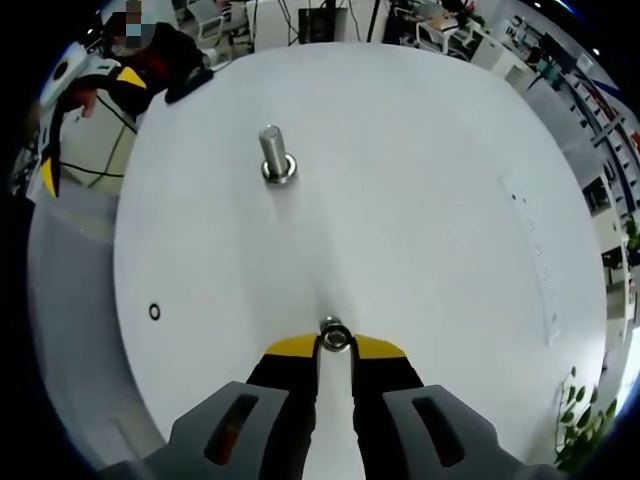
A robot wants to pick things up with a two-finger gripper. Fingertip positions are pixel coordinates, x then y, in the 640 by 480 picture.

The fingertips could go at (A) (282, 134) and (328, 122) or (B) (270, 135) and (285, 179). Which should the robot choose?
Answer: B

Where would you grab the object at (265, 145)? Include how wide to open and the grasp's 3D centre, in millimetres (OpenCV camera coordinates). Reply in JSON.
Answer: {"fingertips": [[253, 162], [296, 150]], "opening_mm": 41, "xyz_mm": [-47, -81, 177]}

